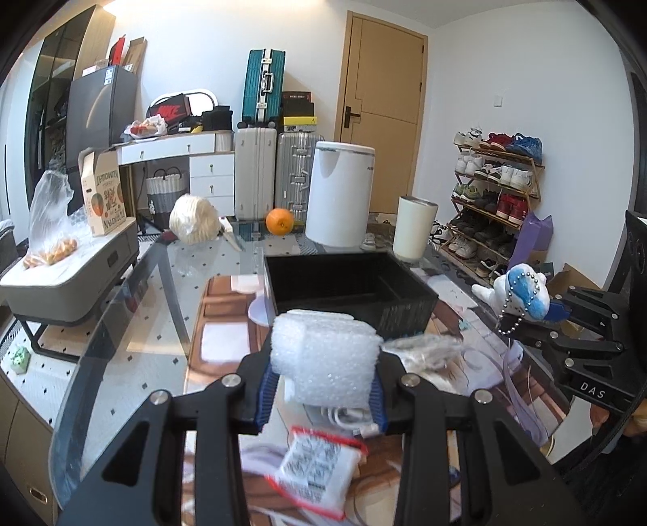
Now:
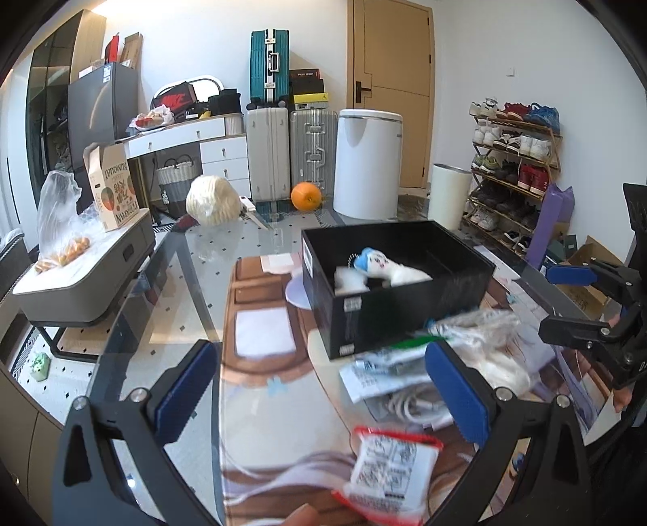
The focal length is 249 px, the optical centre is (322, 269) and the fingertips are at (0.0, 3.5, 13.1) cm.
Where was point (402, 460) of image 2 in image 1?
[326, 456]
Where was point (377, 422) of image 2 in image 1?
[312, 424]
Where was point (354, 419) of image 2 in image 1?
[293, 420]
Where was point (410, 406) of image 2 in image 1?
[342, 414]
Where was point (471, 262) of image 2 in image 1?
[416, 291]
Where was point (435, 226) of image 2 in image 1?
[389, 257]
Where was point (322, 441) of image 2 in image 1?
[264, 436]
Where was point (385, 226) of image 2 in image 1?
[339, 257]
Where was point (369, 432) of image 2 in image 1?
[303, 432]
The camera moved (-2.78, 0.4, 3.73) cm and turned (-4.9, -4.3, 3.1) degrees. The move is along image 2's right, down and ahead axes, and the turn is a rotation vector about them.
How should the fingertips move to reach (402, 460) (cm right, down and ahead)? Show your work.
Same point in image 1: (326, 456)
Lens distortion: too large to triangulate
Depth by eye ≈ 11.2 cm
Right of the camera ≈ 4.9 cm
Down from the camera ≈ 11.6 cm
From the fingertips = (right, down, depth) − fingertips = (4.9, 11.6, 11.2) − (0.0, 3.5, 13.1) = (4.9, 8.1, -1.9) cm
Between the fingers? no
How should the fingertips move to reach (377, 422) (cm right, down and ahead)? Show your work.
Same point in image 1: (312, 424)
Lens distortion: too large to triangulate
Depth by eye ≈ 15.7 cm
Right of the camera ≈ 4.1 cm
Down from the camera ≈ 11.4 cm
From the fingertips = (right, down, depth) − fingertips = (4.1, 11.4, 15.7) − (0.0, 3.5, 13.1) = (4.1, 7.9, 2.6) cm
Between the fingers? no
